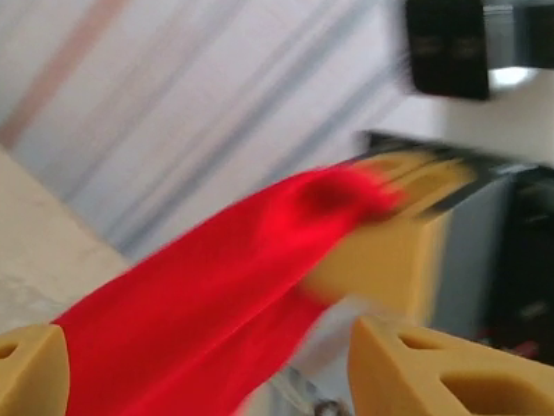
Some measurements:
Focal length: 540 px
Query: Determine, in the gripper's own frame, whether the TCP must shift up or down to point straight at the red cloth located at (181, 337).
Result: down
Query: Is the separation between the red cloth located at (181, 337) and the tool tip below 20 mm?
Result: no
